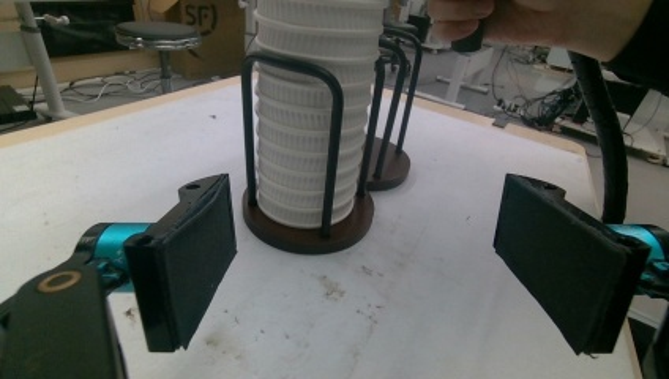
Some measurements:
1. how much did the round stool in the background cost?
there's no way to tell its price from the photo.
2. Q: distance between the surface at (x=486, y=111) and the surface at (x=93, y=248)? Report lengths in m.
2.967
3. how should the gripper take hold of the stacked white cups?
squeeze gently and keep clear of the black wire bars, so the cups don't get crushed or the holder knocked over.
4. What depth would a depth sensor at the camera report for the surface at (x=388, y=281)? Report lengths in m.
0.234
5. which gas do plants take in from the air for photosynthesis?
carbon dioxide
6. How far is the holder @ (x=308, y=226) located from the surface at (x=317, y=232)? Report lengths in m.
0.008
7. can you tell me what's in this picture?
a robot gripper with two black jaws is open over a white table, facing a stack of ribbed white cups in a dark holder, with another holder behind it and a person's hand near the top.
